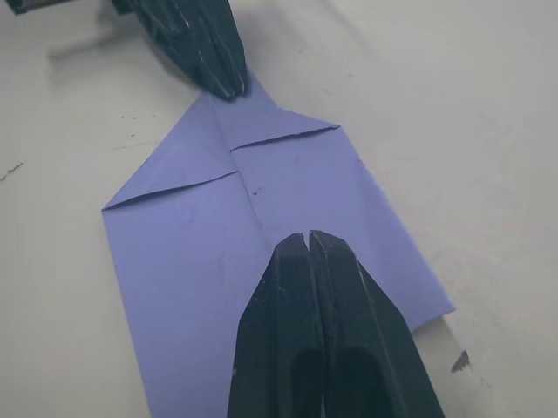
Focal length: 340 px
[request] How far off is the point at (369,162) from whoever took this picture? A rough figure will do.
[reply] 13 centimeters
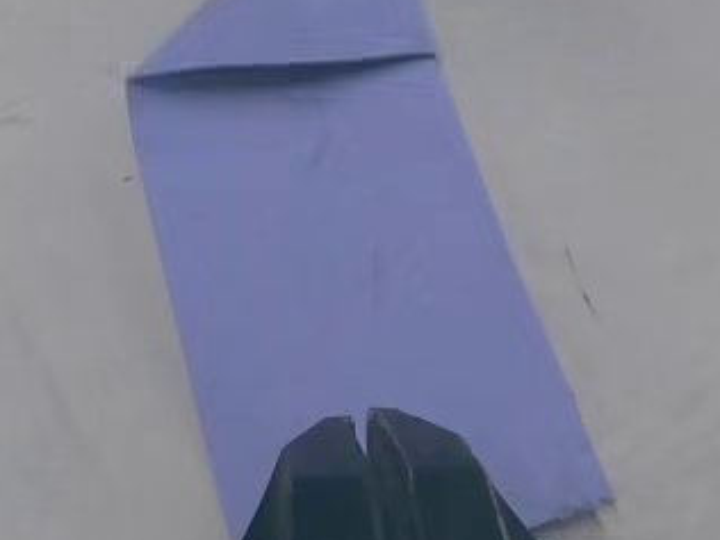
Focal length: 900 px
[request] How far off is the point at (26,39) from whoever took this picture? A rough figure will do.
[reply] 15 centimeters
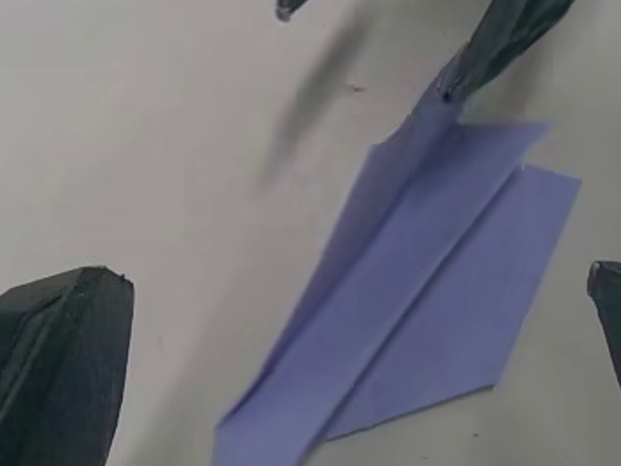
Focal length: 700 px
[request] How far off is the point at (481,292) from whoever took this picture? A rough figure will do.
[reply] 19 centimeters
